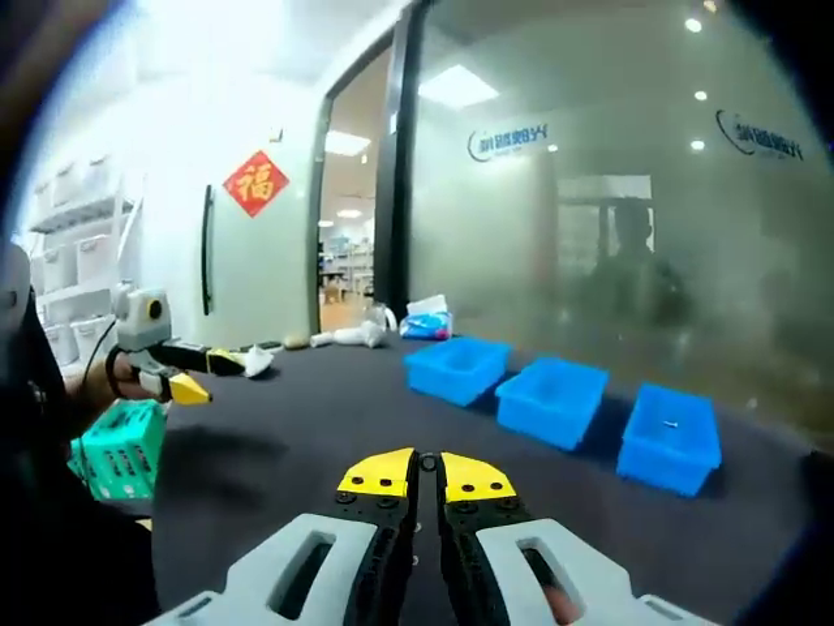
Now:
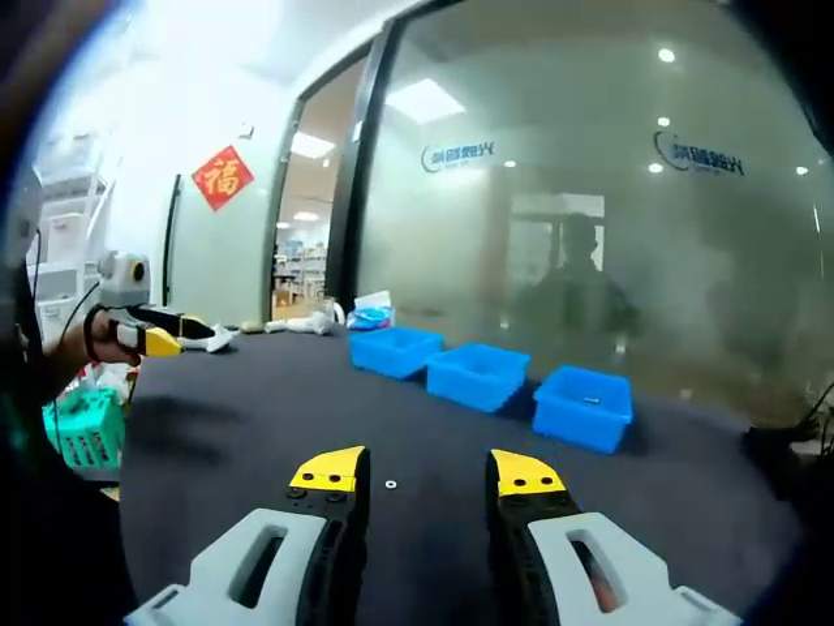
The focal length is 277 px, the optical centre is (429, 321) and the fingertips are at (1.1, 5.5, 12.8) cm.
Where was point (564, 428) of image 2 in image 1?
[649, 471]
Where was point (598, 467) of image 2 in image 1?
[680, 516]
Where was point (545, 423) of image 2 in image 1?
[629, 465]
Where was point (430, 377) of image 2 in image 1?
[502, 409]
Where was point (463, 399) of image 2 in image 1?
[539, 434]
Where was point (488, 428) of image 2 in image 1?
[569, 472]
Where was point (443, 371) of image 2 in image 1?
[517, 402]
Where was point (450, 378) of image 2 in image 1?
[524, 411]
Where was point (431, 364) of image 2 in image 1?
[503, 395]
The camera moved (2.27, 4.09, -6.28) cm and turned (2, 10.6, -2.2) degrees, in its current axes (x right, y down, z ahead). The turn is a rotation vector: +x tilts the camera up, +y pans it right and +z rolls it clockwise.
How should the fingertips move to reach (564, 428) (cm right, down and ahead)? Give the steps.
Match in image 1: (649, 471)
Lens distortion: too large to triangulate
Depth by eye ≈ 27.5 cm
Right of the camera ≈ 15.7 cm
Down from the camera ≈ 12.4 cm
Offset = (right, down, depth) - fingertips = (15.7, 12.4, 27.5) - (1.1, 5.5, 12.8) = (14.6, 6.9, 14.7) cm
Between the fingers? no
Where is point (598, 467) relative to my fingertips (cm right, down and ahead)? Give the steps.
Match in image 1: (680, 516)
Lens distortion: too large to triangulate
Depth by eye ≈ 21.6 cm
Right of the camera ≈ 17.5 cm
Down from the camera ≈ 15.1 cm
Offset = (right, down, depth) - fingertips = (17.5, 15.1, 21.6) - (1.1, 5.5, 12.8) = (16.4, 9.6, 8.8) cm
Between the fingers? no
